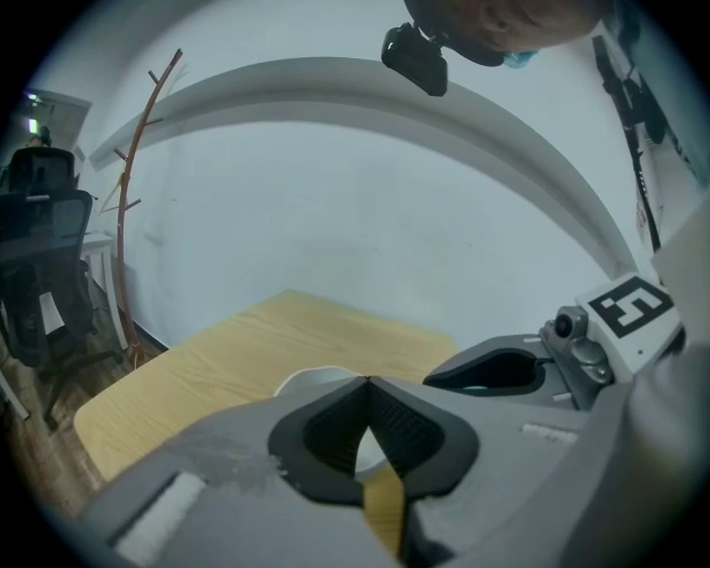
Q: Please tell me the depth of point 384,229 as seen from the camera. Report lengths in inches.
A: 20.4 in
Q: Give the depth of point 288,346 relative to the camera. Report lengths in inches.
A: 11.8 in
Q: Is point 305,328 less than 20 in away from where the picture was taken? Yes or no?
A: yes
